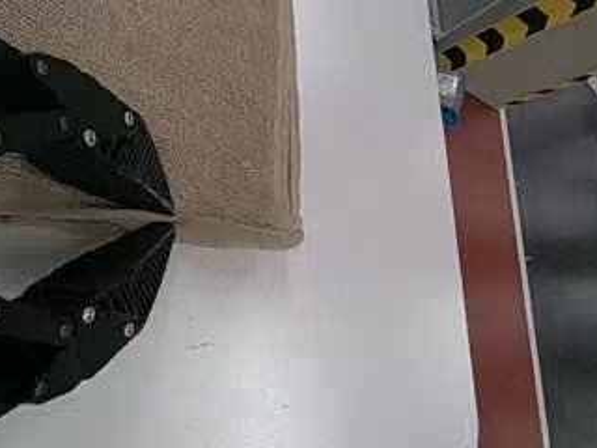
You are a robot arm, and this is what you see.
When the surface at (290, 381) and the surface at (510, 206) are compared by distance to the camera, the closer is the surface at (290, 381).
The straight-line distance between the surface at (484, 392) and the surface at (510, 206) is 1.21 meters.
distance from the surface at (424, 38) to the surface at (290, 381) is roughly 0.36 meters
distance from the surface at (586, 236) to the surface at (573, 189) is roughly 0.46 meters
